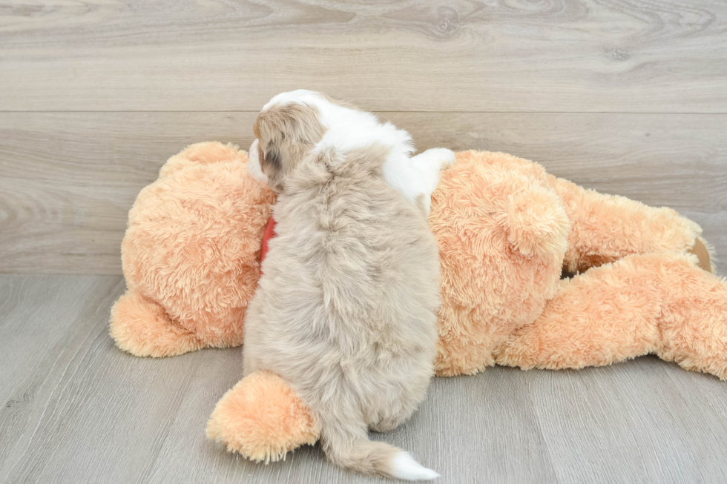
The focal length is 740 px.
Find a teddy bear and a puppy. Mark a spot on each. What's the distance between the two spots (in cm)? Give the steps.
Teddy bear: at (480, 281), depth ≈ 79.8 cm
Puppy: at (347, 274), depth ≈ 71.1 cm
Difference in the image plane ≈ 14.2 cm
Depth difference = 79.8 − 71.1 = 8.7 cm
Total distance = √(difference in the image plane² + depth difference²) = √(14.2² + 8.7²) = 16.7 cm
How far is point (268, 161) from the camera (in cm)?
77.4
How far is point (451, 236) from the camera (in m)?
0.806
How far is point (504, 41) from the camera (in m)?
0.902
